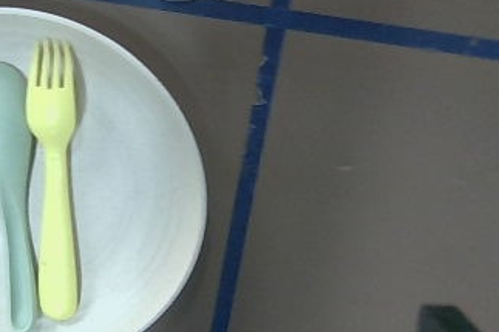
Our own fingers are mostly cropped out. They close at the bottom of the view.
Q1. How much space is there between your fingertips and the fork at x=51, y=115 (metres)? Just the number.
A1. 0.22

